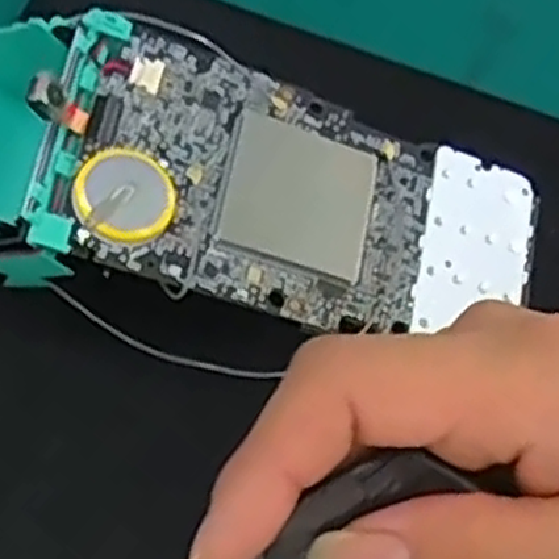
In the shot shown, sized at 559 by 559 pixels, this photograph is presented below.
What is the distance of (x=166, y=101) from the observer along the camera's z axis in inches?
10.24

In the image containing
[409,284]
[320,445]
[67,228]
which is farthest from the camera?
[409,284]

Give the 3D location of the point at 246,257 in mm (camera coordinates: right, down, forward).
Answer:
(-8, -6, 251)

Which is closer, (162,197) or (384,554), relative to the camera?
(384,554)

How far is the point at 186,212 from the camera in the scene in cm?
25.1

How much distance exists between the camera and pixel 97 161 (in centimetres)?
24.8

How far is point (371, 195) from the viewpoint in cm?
27.1

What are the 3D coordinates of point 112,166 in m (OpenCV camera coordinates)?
(-0.041, -0.028, 0.248)

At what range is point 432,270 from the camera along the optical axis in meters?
0.269

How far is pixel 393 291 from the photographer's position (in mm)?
263

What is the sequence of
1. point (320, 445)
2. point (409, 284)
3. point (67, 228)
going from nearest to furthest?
point (320, 445) < point (67, 228) < point (409, 284)

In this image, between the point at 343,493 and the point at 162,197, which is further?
the point at 162,197

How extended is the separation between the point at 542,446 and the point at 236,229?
0.372 ft

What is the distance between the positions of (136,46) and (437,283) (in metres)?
0.102

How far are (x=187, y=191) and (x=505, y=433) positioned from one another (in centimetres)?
12.0

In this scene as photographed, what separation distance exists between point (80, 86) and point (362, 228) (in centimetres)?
8.1

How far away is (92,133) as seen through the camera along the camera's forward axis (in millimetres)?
251

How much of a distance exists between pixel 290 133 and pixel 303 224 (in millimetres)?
27

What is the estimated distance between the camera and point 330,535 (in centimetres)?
17.0

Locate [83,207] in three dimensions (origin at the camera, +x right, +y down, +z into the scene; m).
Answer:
(-0.048, -0.017, 0.243)

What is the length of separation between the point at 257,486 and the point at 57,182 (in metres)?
0.112

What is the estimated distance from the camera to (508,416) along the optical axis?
0.162m

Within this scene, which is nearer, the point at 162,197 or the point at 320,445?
the point at 320,445
